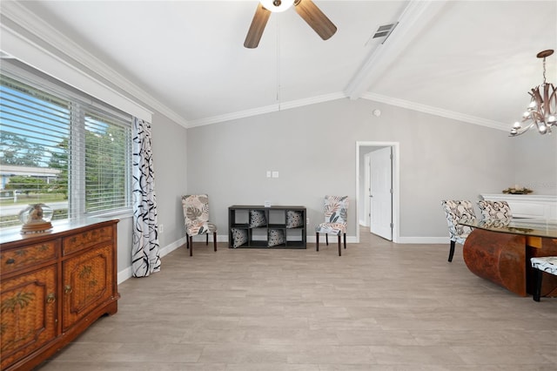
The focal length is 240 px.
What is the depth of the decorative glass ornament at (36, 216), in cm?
161.8
